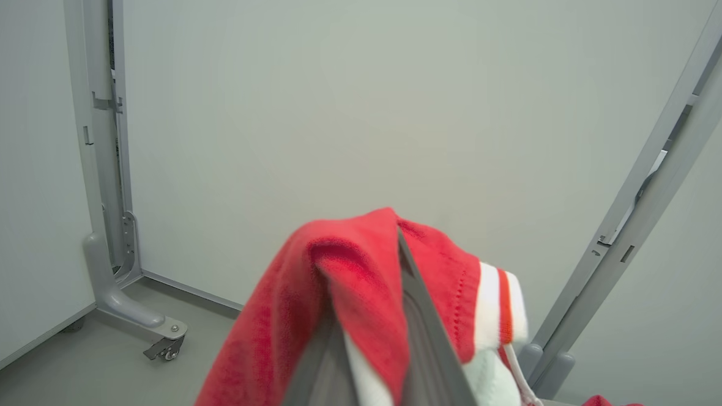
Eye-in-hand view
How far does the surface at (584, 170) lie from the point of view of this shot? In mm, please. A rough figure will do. 495
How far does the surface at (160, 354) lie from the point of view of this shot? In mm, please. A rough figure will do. 633
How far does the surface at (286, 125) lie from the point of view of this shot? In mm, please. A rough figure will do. 579
